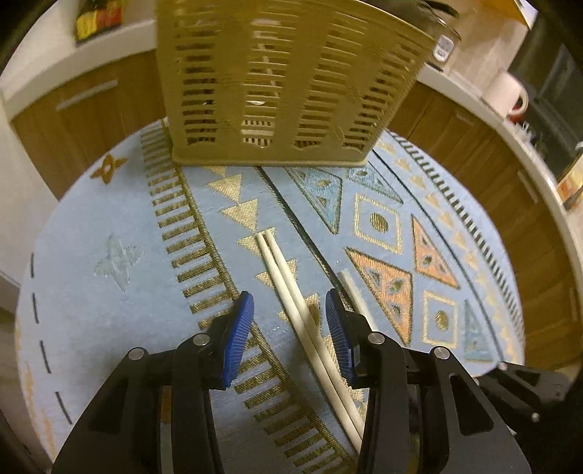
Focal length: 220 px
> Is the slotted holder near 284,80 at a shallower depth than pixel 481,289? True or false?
true
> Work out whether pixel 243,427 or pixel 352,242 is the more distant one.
Farther: pixel 352,242
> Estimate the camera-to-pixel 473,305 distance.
Estimated at 159 mm.
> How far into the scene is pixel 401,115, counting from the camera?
Its depth is about 454 mm.
